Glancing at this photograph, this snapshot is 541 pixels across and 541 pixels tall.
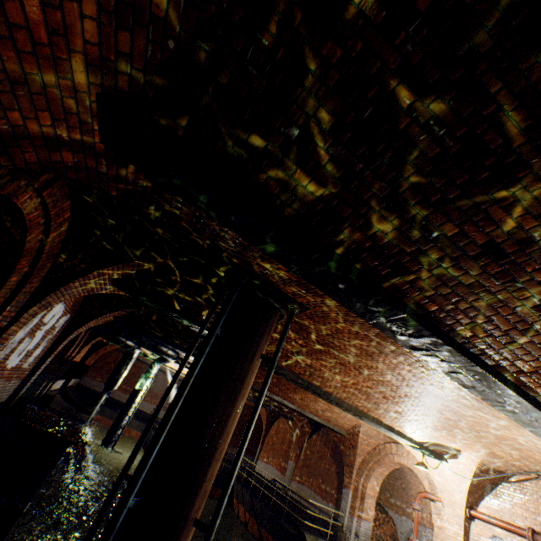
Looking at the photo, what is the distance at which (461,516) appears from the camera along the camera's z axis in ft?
29.1

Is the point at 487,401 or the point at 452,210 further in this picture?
the point at 487,401

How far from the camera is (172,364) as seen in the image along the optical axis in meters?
19.4

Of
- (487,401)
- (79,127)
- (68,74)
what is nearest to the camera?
(68,74)

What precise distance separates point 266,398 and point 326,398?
361 inches

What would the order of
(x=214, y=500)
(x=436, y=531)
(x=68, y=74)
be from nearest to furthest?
(x=68, y=74), (x=436, y=531), (x=214, y=500)

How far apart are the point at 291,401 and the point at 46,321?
9.86m

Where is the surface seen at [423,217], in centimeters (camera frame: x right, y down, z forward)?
(131, -45, 232)

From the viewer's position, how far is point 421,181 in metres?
2.11

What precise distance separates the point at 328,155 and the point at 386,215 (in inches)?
29.7

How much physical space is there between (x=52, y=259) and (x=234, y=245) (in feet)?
13.5

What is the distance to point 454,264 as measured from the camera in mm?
2564

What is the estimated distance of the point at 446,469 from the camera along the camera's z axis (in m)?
9.41

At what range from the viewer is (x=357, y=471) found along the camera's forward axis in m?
12.9

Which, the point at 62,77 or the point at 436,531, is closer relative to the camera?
the point at 62,77

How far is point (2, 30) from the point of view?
5.25ft

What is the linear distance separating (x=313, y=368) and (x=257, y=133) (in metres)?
6.38

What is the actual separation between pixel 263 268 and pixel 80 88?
8.98 ft

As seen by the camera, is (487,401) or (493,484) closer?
(487,401)

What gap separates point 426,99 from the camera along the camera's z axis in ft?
5.69

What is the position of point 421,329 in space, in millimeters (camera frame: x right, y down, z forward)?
(1749, 681, 3135)

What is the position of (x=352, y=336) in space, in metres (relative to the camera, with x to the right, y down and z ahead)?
(1.50, 1.22, 4.98)

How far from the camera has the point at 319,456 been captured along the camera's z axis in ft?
51.2
